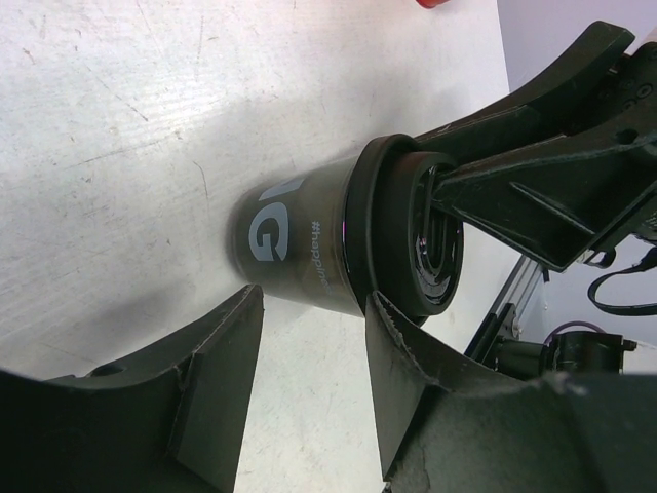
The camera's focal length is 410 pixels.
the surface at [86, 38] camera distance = 6.6 inches
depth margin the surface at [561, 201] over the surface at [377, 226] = 1.3 inches
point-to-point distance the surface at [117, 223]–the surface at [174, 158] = 1.7 inches
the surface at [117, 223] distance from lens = 7.0 inches
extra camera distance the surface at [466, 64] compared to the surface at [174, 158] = 11.1 inches
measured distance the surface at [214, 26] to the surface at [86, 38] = 2.8 inches
